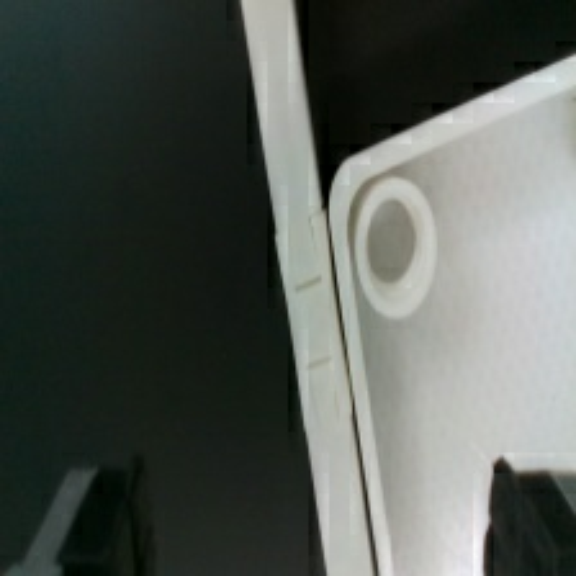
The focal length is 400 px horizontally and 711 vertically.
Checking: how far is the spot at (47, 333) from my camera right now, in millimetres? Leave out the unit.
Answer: 224
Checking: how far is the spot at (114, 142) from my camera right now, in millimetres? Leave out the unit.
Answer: 212
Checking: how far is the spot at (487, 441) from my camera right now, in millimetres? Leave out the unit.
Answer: 200
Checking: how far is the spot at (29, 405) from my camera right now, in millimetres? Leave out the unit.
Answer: 229
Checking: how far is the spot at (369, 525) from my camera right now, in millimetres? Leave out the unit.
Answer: 185
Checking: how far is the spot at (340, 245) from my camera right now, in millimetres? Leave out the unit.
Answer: 175
